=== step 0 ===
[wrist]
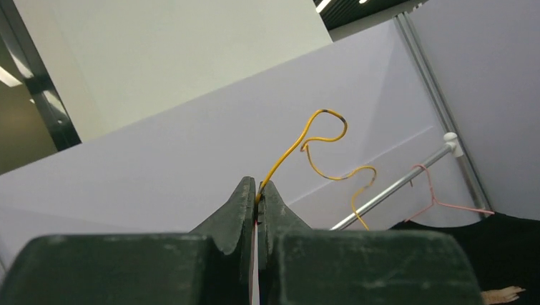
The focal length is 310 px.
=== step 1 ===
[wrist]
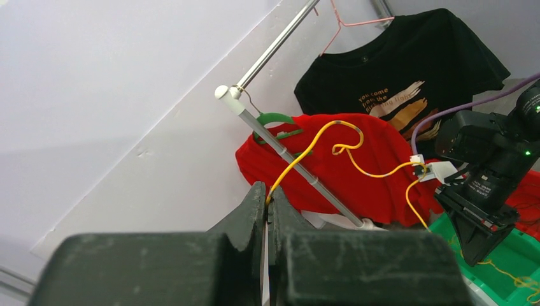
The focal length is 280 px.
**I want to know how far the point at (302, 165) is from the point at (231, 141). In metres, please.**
0.227 m

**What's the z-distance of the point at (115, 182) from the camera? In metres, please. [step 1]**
0.643 m

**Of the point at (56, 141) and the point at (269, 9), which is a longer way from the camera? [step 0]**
the point at (269, 9)

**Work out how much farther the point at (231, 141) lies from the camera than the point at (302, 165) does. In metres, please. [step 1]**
0.126 m

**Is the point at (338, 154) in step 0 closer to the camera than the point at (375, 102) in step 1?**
no

